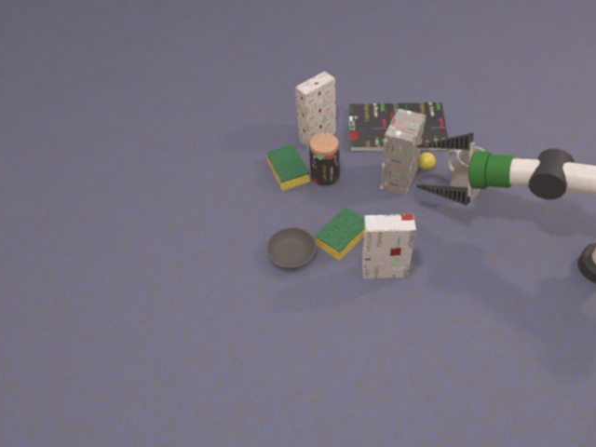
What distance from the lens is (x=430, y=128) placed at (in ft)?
4.551

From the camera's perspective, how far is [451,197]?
1.127 meters

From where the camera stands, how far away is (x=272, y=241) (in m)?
1.190

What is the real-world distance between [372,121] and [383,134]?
0.057m

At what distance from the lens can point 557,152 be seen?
3.305 ft

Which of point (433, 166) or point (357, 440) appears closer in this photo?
point (357, 440)

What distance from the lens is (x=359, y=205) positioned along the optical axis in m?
1.263

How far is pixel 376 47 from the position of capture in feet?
5.428

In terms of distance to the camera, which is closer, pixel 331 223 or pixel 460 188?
pixel 460 188

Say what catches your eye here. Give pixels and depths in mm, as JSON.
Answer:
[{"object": "sponge", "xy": [341, 234], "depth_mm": 1169}, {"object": "bowl", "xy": [291, 247], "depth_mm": 1195}, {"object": "box", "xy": [316, 107], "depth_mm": 1309}]

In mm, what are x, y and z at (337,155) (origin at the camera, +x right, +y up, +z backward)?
(93, 160, -1242)

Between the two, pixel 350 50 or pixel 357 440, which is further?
pixel 350 50

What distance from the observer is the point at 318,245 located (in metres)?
1.192

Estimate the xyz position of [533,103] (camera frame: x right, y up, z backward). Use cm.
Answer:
(63.7, 32.4, -144.4)

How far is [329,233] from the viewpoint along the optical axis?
3.849ft

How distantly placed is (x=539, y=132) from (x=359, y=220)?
56.5cm

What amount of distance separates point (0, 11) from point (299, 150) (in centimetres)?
136.0

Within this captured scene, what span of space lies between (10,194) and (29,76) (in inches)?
20.23
